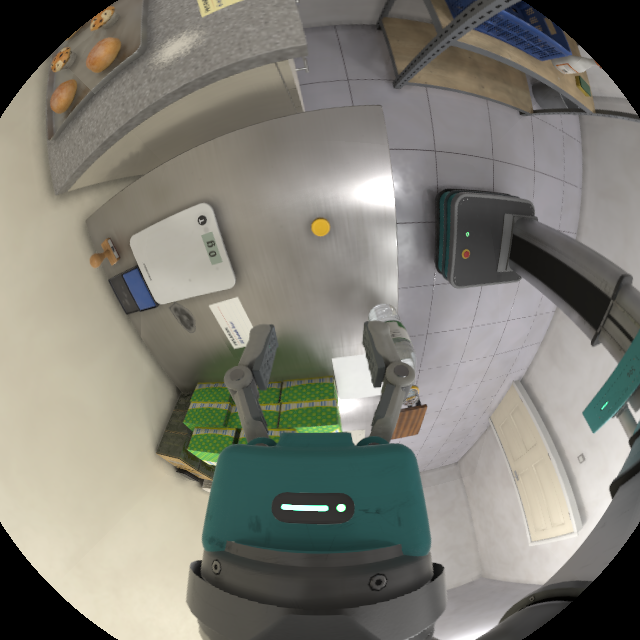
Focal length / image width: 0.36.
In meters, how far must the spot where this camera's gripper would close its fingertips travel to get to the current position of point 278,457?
0.07

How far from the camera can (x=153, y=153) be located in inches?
14.29

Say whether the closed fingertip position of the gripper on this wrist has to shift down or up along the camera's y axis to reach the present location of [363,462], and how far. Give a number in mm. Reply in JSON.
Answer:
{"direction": "down", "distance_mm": 24}

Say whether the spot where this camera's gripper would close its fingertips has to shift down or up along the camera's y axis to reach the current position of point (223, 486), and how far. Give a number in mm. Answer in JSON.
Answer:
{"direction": "down", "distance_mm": 30}

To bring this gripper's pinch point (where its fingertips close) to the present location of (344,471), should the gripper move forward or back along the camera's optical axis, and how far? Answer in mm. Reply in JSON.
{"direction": "back", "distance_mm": 72}

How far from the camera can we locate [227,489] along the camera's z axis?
0.04 metres

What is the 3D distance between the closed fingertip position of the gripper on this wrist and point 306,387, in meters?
0.46

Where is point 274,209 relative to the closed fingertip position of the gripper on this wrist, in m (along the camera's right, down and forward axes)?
(-0.075, -0.194, 0.222)

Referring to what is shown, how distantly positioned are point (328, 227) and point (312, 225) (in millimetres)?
26

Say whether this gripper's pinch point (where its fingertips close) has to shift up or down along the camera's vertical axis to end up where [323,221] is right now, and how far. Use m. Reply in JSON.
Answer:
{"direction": "up", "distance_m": 0.170}

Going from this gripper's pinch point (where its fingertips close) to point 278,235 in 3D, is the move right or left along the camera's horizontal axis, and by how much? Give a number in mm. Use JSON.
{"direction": "left", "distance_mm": 71}

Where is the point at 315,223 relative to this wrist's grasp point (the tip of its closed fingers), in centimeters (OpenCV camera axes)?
(-0.7, -16.7, 22.5)

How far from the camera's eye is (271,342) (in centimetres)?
11.6

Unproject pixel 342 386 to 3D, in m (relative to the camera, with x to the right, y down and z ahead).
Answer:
(0.061, 0.181, 0.600)

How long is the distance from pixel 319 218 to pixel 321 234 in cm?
2.7

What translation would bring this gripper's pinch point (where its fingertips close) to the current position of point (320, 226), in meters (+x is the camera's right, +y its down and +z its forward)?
(0.001, -0.163, 0.228)

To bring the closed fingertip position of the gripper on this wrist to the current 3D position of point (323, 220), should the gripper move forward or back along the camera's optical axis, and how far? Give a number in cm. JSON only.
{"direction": "forward", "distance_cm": 22.2}

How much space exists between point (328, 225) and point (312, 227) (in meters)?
0.03

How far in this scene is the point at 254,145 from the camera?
10.85 inches

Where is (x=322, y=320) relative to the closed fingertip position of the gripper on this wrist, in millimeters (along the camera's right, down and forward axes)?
(5, -11, 353)
